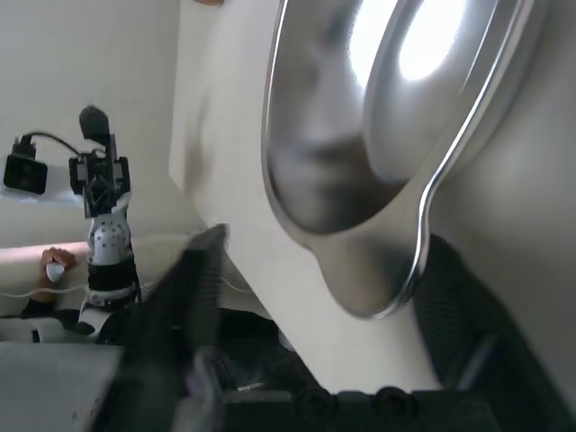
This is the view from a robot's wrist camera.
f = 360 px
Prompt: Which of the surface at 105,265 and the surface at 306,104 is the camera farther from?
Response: surface at 105,265

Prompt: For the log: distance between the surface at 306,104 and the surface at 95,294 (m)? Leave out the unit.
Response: 0.496

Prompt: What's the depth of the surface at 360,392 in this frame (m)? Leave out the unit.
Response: 0.068

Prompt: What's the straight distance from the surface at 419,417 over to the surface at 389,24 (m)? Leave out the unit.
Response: 0.155

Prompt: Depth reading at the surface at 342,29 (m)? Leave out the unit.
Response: 0.179

